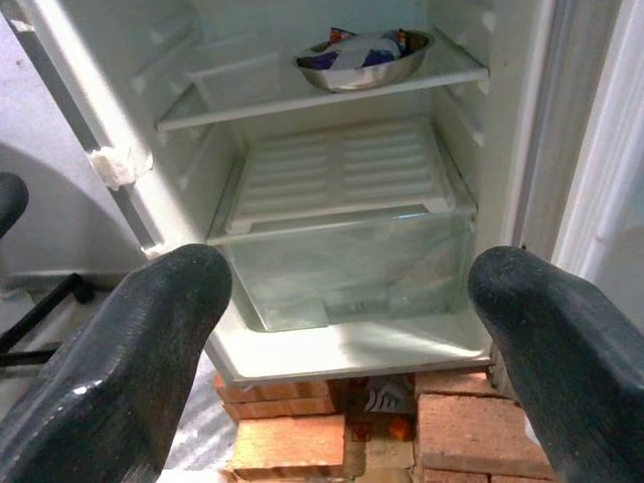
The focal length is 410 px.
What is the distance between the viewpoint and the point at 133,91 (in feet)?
1.462

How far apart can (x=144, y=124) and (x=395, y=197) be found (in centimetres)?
32.4

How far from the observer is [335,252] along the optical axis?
2.005ft

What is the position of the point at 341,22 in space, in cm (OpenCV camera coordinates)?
(2.6, -33.7, 62.5)

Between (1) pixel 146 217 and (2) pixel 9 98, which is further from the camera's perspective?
(2) pixel 9 98

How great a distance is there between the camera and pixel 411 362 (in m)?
0.652

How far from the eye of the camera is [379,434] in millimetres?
802

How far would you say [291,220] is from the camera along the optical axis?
1.906 feet

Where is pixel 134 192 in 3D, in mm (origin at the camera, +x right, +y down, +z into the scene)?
(-205, -53, 439)

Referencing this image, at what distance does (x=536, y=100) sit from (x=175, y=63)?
445mm

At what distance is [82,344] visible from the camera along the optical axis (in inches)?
2.36

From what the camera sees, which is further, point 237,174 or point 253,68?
point 237,174

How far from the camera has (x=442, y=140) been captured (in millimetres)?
669

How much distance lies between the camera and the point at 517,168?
39.7cm

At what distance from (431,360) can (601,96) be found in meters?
0.482

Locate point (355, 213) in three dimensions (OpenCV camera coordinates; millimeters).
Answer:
(43, -38, 569)

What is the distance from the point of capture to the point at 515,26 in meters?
0.359

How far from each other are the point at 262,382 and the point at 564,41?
620 mm

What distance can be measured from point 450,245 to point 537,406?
0.539m

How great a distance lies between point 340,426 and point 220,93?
2.024 feet

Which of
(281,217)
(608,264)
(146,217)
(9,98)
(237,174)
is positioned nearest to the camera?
(608,264)

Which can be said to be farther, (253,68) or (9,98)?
(9,98)

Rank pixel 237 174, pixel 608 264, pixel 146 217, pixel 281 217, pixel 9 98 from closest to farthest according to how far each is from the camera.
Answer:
pixel 608 264, pixel 146 217, pixel 281 217, pixel 237 174, pixel 9 98
